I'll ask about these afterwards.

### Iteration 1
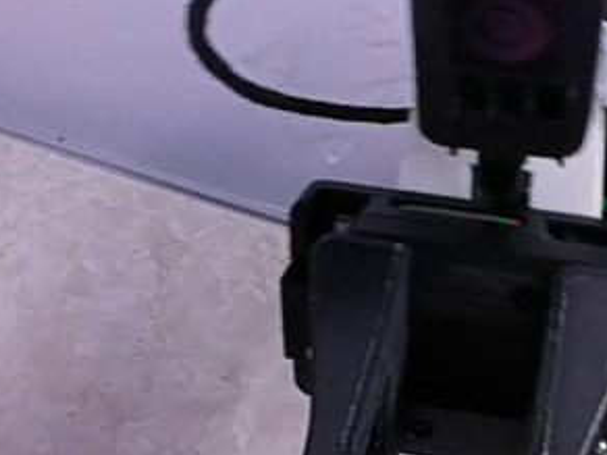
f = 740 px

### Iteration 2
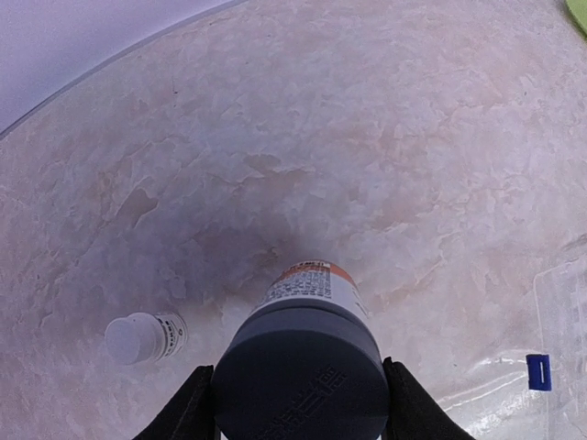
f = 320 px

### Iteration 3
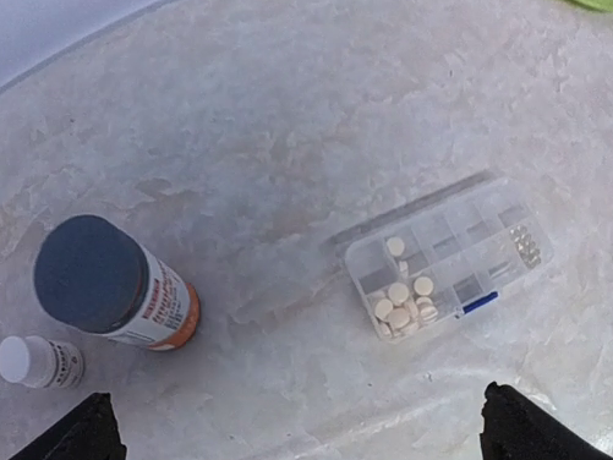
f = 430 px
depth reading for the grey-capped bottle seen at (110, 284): 17.3 centimeters.
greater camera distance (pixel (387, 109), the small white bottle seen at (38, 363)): Pixel (387, 109).
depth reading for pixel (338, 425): 24.3 centimeters.
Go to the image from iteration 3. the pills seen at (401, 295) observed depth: 26.7 centimeters.
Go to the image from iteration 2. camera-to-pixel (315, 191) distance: 23.3 centimeters.
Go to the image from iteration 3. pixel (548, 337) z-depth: 24.9 centimeters.
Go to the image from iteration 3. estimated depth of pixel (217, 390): 25.4 centimeters.
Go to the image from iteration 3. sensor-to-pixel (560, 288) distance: 26.0 centimeters.
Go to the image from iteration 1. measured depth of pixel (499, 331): 16.4 centimeters.
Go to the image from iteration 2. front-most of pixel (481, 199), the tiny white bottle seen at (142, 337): The tiny white bottle seen at (142, 337).
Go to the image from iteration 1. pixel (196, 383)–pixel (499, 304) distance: 34.8 centimeters.
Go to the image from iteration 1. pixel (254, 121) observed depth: 66.9 centimeters.
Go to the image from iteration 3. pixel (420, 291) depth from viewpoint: 26.5 centimeters.
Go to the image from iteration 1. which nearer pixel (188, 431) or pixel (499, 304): Pixel (499, 304).
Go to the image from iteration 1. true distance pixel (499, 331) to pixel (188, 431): 32.3 centimeters.
